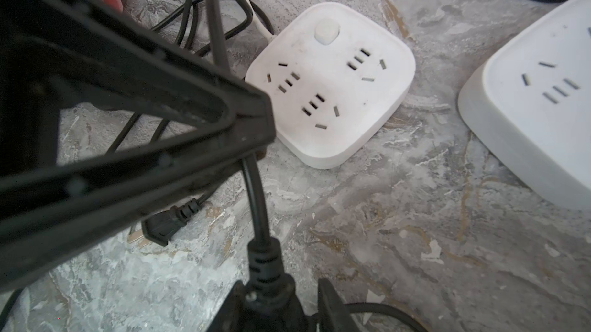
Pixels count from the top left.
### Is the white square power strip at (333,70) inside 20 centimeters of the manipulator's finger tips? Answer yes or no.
yes

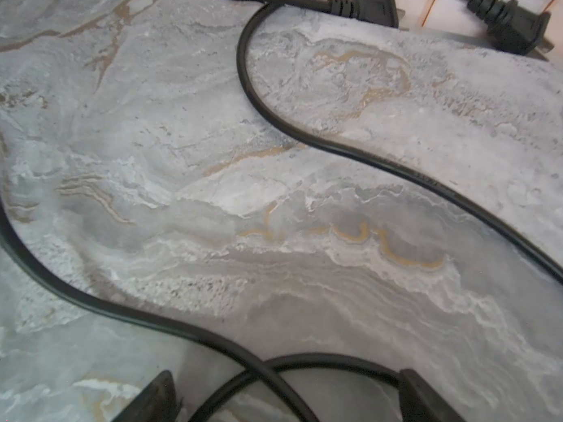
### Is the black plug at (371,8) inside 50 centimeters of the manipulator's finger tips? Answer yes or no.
yes

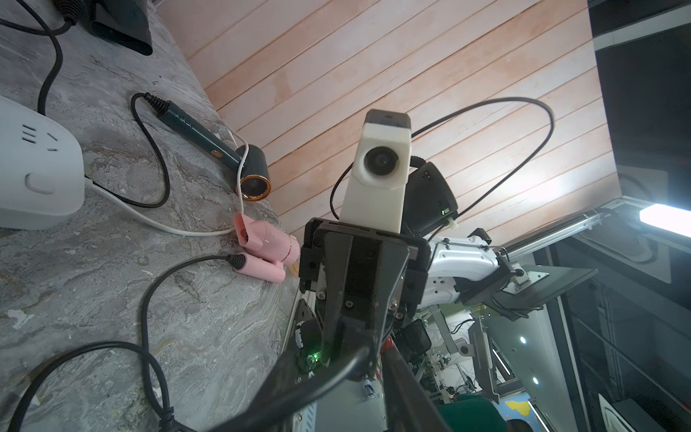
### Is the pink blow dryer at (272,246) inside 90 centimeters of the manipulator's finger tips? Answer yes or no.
yes

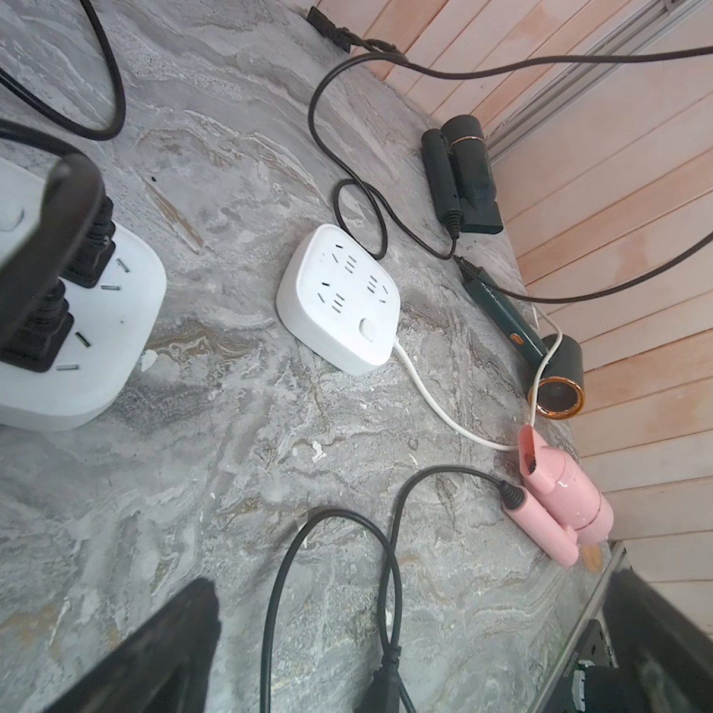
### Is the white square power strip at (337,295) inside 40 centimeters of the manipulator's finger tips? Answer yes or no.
yes

